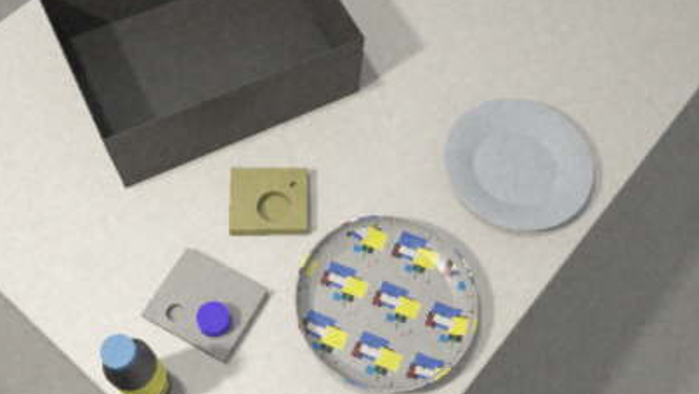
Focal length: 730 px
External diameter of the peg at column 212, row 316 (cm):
3.4
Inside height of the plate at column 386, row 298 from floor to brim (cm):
2.5
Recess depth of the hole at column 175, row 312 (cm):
1.0
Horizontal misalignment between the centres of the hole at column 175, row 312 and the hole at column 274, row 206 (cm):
16.1
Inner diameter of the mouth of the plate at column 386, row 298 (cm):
19.3
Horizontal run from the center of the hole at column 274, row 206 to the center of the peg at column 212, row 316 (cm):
14.7
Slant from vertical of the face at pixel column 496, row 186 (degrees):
89
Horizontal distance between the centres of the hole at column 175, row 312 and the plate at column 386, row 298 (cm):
22.5
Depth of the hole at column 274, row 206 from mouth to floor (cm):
1.3
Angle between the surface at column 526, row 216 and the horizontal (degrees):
22
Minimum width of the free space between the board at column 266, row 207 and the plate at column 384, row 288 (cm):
2.2
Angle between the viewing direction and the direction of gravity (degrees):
26
